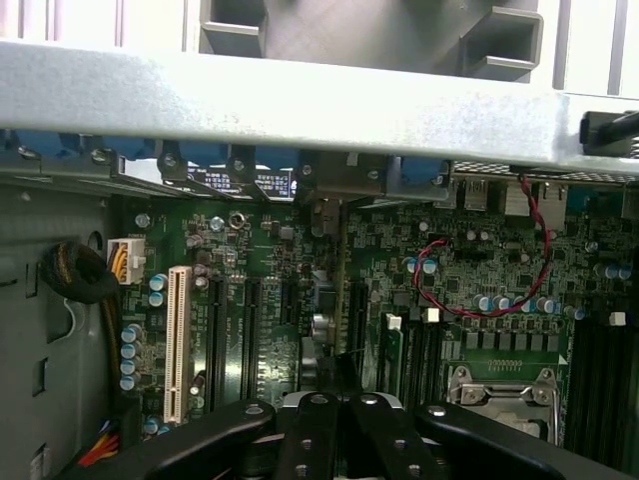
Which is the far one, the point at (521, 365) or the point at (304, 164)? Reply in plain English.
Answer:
The point at (521, 365) is further.
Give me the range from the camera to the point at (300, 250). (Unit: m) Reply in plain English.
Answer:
Close to 0.232 m.
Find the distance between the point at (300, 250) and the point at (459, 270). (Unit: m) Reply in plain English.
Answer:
I get 0.098 m.
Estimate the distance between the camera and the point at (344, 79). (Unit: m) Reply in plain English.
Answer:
0.079 m.
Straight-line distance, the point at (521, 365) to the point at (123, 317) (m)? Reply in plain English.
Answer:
About 0.244 m.
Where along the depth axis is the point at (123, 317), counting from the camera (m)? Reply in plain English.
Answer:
It's about 0.226 m away.
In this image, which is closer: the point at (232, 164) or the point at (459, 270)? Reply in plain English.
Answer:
The point at (232, 164), I think.
